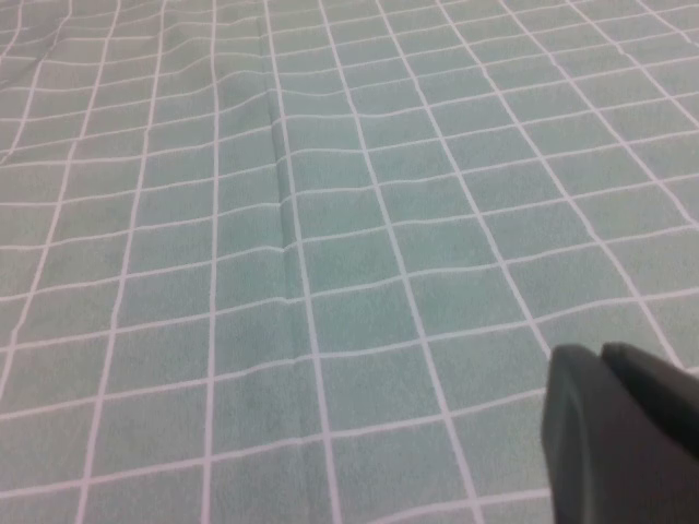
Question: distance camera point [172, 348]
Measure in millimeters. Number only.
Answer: 290

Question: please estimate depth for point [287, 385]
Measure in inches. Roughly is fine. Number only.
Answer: 10

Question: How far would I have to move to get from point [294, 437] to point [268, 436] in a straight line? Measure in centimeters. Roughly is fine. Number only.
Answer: 1

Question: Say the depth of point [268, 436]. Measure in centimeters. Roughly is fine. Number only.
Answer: 25

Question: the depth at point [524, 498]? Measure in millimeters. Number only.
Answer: 218

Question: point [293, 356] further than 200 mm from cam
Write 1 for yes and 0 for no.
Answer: 1

